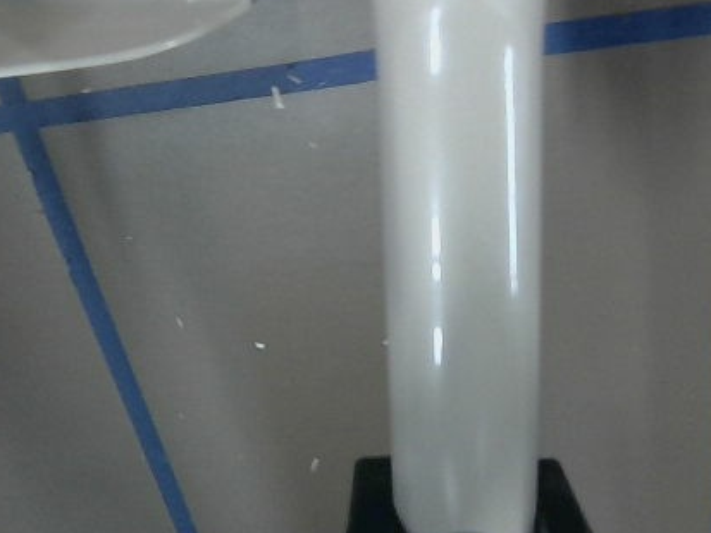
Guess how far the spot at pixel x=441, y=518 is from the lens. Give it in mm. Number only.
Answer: 134
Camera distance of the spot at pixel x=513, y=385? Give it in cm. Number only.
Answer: 12.8
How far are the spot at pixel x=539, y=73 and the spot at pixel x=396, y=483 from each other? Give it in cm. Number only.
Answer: 7.2
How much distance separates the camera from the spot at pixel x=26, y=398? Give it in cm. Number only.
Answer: 37.4
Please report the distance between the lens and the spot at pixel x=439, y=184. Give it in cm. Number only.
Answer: 11.8
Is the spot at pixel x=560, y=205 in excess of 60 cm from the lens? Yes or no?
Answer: No
